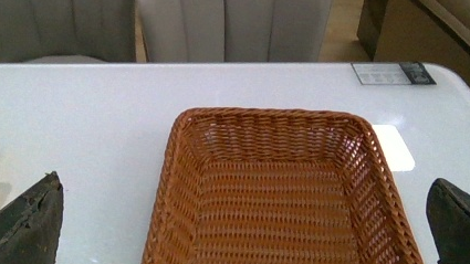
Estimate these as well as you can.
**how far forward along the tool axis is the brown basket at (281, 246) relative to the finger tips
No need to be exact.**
Along the tool axis, the brown basket at (281, 246) sits beyond the tool tip by 26 centimeters.

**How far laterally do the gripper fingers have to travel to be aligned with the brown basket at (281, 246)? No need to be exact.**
For the fingers to line up with the brown basket at (281, 246), the hand should shift 7 centimeters to the right.

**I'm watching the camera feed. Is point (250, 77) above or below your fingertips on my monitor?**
Point (250, 77) appears above the fingertips in the picture.

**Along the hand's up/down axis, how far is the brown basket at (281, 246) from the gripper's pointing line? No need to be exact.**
On the wrist cam picture, the brown basket at (281, 246) is away from where the fingers aim, vertically, by 32 centimeters down.

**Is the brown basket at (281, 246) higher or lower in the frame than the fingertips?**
In the frame, the brown basket at (281, 246) appears lower than the fingertips.

